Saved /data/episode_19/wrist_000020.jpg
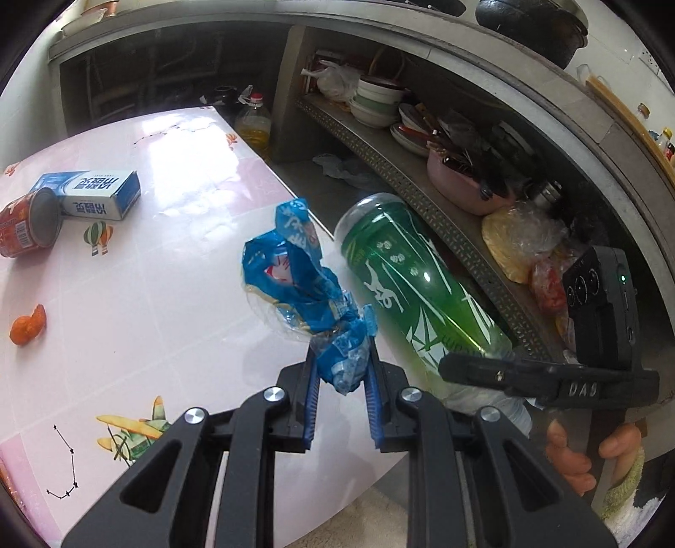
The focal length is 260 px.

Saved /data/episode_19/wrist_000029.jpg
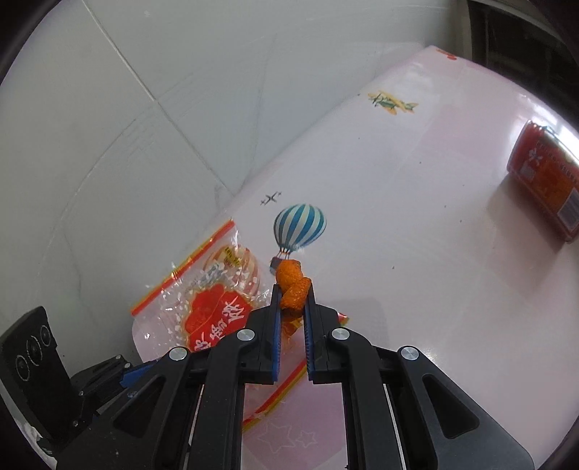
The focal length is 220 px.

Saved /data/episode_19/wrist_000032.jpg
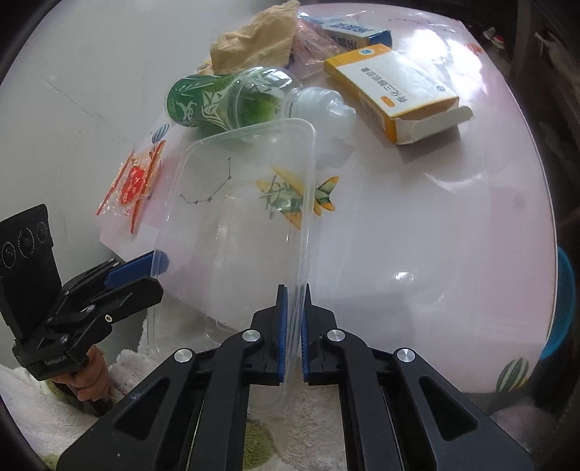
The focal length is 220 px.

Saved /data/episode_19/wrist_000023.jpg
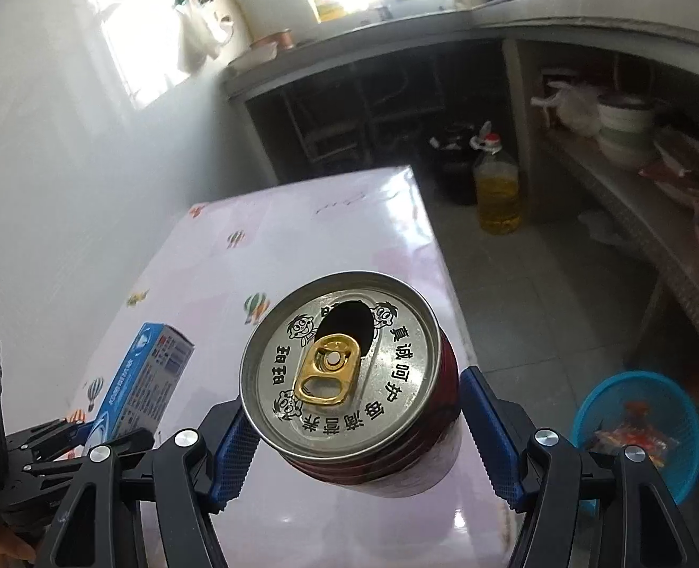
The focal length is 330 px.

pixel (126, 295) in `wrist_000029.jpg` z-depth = 0.249 meters
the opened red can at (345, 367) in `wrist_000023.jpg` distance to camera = 0.088 meters
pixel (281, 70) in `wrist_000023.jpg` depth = 0.995 meters
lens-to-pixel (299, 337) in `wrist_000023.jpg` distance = 0.105 meters
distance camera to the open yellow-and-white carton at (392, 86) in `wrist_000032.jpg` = 0.125 meters
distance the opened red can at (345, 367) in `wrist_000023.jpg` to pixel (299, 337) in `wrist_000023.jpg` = 0.023 meters
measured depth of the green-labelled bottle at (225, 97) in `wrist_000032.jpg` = 0.148 meters
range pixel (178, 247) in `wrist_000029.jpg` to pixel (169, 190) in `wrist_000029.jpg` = 0.086 meters
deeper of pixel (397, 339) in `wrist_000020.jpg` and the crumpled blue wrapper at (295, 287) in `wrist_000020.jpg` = pixel (397, 339) in `wrist_000020.jpg`
